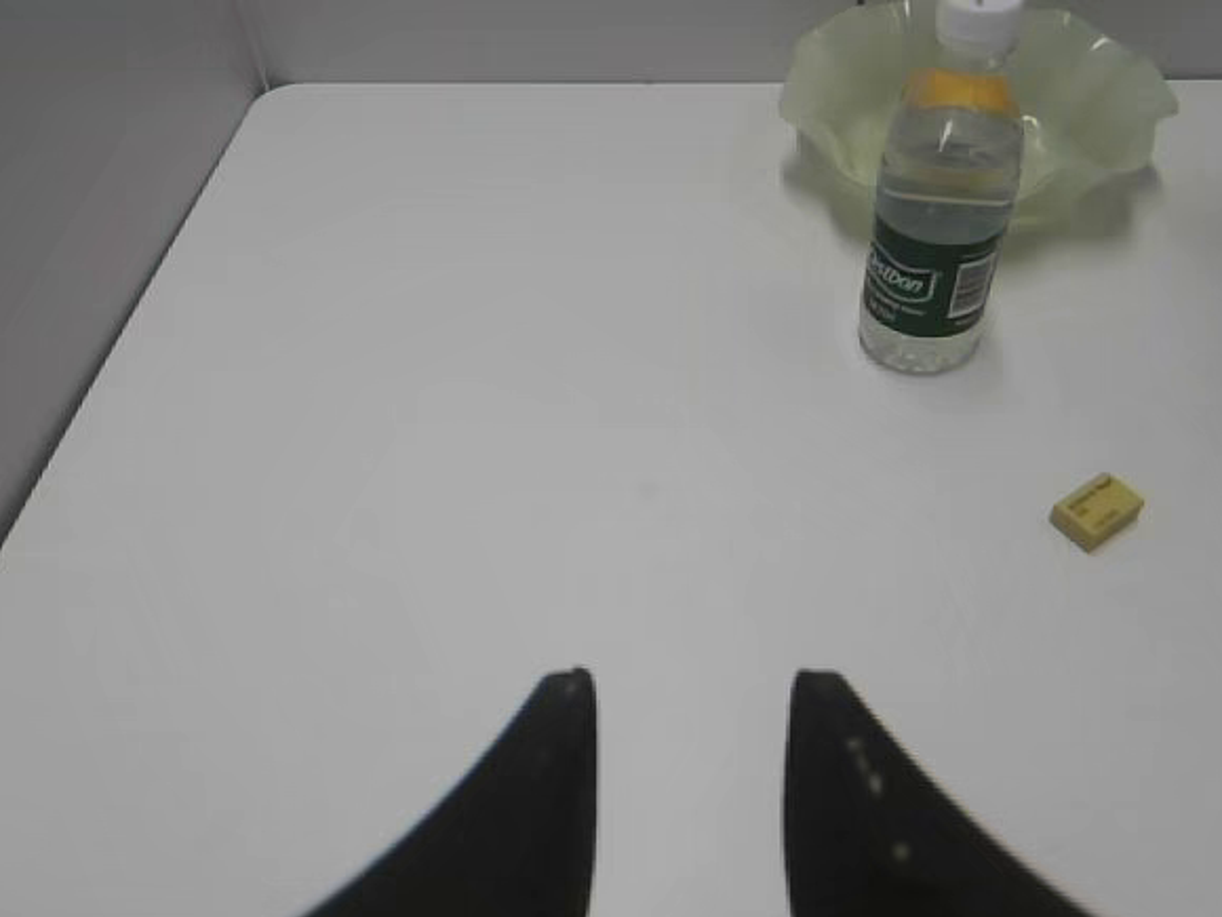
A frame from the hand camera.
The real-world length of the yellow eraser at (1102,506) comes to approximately 0.033 m.
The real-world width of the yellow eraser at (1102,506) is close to 0.023 m.
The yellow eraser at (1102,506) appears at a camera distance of 0.431 m.
